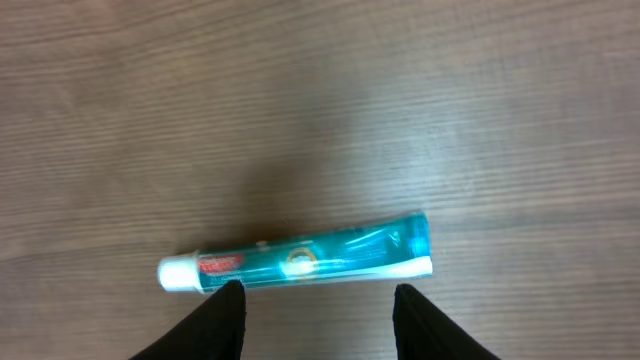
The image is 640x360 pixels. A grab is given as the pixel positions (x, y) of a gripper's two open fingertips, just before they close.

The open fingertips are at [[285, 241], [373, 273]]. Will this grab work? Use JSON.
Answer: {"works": false, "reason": "too_narrow"}

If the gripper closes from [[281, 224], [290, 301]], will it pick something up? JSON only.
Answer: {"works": true}

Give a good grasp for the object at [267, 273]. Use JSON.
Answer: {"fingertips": [[288, 316], [290, 206]]}

